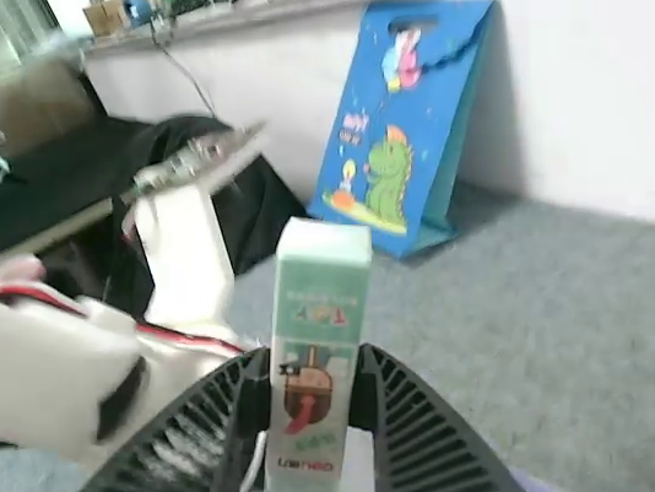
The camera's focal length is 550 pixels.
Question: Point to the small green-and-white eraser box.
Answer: <314, 366>

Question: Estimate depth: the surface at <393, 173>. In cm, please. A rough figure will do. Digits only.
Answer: 62

